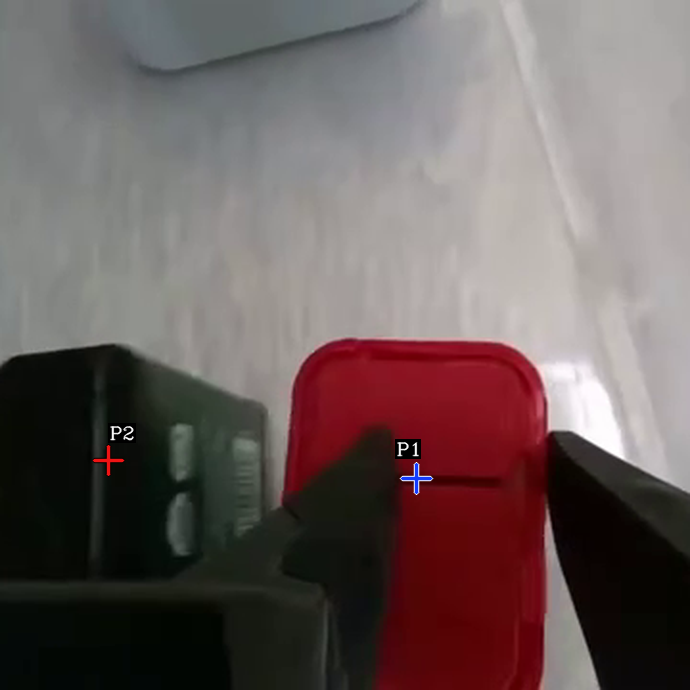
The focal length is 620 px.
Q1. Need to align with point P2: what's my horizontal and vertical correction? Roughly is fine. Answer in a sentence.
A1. Translate 7 cm left and 0 cm down.

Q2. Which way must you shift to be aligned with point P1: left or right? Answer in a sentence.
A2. For point P1, it's left.

